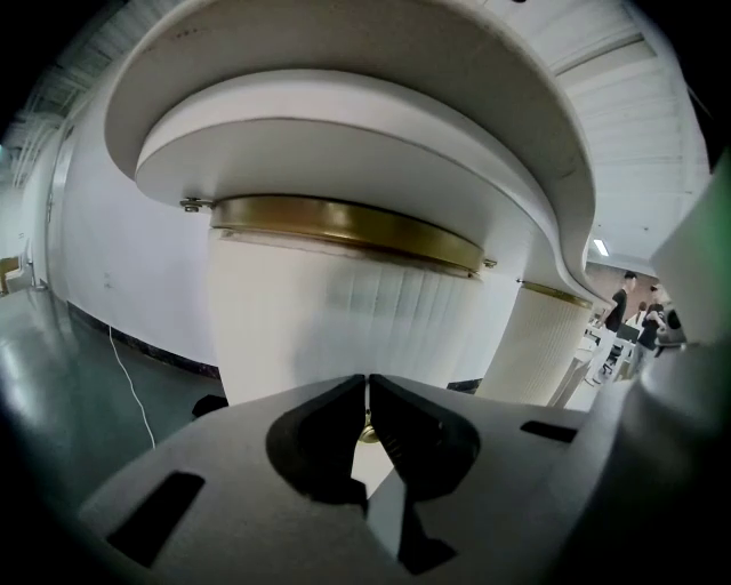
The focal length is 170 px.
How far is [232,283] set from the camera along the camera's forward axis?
10.4cm

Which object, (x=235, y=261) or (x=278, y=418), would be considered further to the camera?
(x=235, y=261)

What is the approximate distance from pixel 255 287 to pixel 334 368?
0.254 feet

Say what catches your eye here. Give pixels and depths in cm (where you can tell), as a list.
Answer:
- dressing table [344,115]
- drawer [310,344]: 11.0 cm

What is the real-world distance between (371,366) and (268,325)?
0.077 meters

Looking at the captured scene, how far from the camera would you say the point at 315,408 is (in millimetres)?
67

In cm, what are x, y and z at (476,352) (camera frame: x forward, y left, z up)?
(66.4, -49.7, -27.4)

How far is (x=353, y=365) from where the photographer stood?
115mm

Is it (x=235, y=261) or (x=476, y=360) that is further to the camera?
(x=476, y=360)

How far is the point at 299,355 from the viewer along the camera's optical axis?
11.1 centimetres

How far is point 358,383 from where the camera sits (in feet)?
0.325

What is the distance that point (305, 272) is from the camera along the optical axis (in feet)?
0.337

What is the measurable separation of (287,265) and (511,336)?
74.5 cm

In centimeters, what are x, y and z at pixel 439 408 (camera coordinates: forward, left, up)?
(6.3, -3.2, -5.1)

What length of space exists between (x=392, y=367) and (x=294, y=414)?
78mm

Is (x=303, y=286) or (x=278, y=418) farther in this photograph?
(x=303, y=286)

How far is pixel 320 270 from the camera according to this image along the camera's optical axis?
0.340ft

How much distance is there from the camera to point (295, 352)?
111 mm
